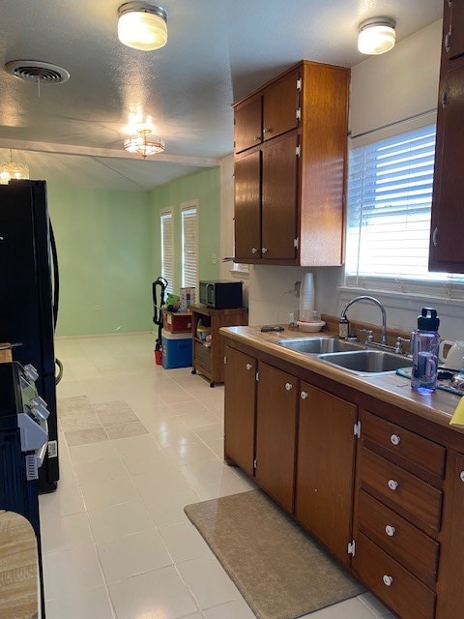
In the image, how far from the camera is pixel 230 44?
8.09ft

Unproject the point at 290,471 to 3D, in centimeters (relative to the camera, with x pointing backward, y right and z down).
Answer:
(-240, 30, 83)

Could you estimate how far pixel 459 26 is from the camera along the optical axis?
5.72 feet

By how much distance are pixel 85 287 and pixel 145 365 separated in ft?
7.57

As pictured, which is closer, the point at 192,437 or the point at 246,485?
the point at 246,485

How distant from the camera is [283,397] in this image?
95.3 inches

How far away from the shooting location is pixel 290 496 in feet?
7.88

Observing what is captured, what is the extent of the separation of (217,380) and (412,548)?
3405mm

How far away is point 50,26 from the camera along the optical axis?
2254mm

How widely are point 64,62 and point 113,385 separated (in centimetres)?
330

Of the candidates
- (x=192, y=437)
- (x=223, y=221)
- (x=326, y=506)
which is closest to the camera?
(x=326, y=506)

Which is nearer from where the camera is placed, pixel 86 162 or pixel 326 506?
pixel 326 506

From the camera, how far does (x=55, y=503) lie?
105 inches

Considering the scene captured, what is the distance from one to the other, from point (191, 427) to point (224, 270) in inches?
91.6

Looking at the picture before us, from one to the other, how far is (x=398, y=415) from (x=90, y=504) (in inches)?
73.4

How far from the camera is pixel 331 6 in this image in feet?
6.78

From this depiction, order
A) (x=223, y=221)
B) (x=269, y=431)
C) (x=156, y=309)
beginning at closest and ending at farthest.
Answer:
1. (x=269, y=431)
2. (x=223, y=221)
3. (x=156, y=309)

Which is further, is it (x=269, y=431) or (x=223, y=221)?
(x=223, y=221)

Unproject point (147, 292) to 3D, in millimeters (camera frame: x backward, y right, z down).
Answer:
(-8070, -1466, -293)

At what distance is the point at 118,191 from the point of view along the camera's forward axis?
301 inches

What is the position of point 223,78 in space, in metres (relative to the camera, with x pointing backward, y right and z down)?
(-2.95, -0.05, -1.46)

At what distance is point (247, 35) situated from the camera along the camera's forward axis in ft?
7.75

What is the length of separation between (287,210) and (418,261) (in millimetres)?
839
